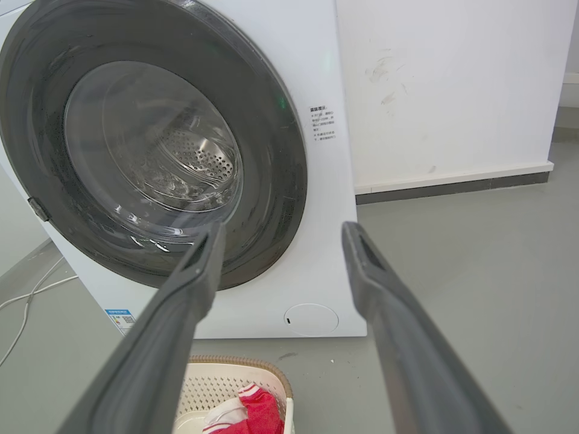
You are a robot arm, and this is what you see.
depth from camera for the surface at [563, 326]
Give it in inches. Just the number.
24.0
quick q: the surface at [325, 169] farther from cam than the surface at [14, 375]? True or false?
false
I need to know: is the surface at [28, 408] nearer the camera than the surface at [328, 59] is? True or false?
false
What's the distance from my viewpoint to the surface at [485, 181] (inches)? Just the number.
40.9
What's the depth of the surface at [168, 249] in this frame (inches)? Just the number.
21.4
